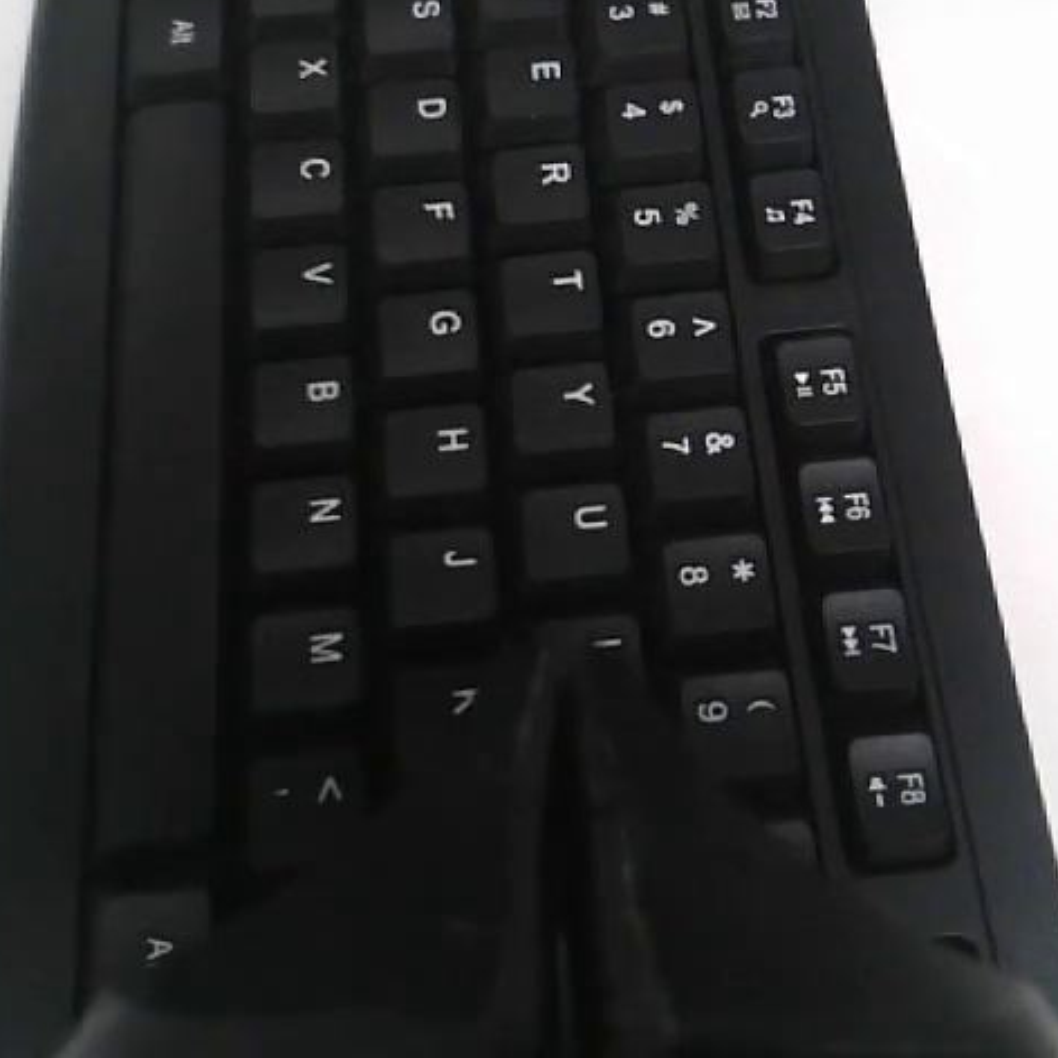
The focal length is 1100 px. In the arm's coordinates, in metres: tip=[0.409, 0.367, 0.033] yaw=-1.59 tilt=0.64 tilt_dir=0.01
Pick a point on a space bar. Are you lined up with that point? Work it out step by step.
Space bar: at (162, 521)
Spot straight below the gripper: (558, 787)
Gap right in the image ~ -0.057 m
Gap up in the image ~ 0.035 m
Image right, in the arm's axes = (cos(yaw), sin(yaw)) = (cos(-1.59), sin(-1.59)) = (-0.019, -1.000)
Image up, in the arm's axes = (-sin(yaw), cos(yaw)) = (1.000, -0.019)
Move = gap right * image right + gap up * image up = -0.057 * (-0.019, -1.000) + 0.035 * (1.000, -0.019) = (0.036, 0.056) m
Target = tip + move = (0.409, 0.367) + (0.036, 0.056) = (0.445, 0.423) m
Length of the move = sqrt(0.036**2 + 0.056**2) = 0.067 m
Lined up (within 0.02 m)? 0.067 >= 0.02, so no
